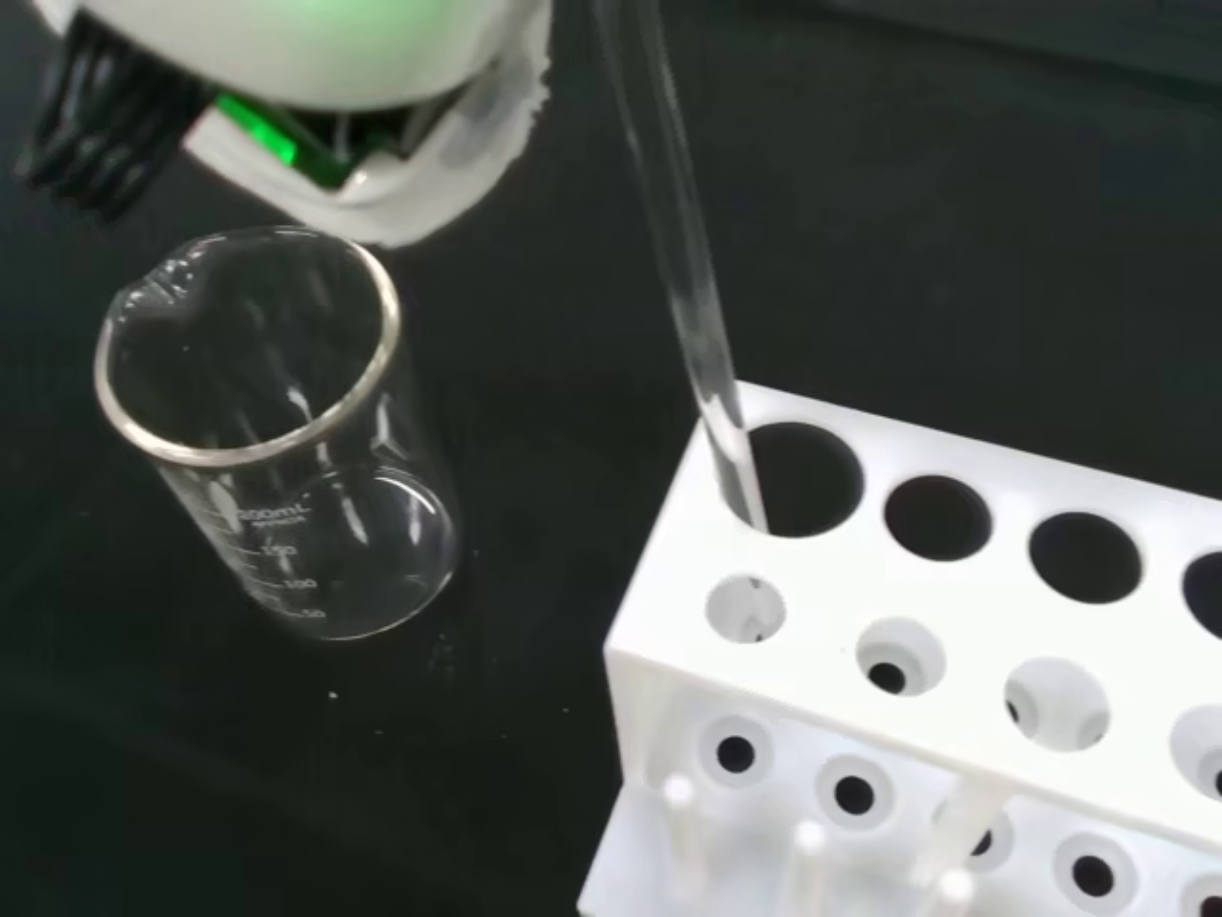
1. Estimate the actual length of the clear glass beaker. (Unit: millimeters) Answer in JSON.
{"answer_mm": 108}
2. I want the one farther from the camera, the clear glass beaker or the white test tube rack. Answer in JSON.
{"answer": "clear glass beaker"}
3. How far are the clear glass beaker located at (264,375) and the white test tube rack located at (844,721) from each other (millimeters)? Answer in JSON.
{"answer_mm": 175}
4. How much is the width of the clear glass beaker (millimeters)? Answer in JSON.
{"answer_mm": 58}
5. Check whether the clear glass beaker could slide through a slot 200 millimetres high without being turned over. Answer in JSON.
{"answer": true}
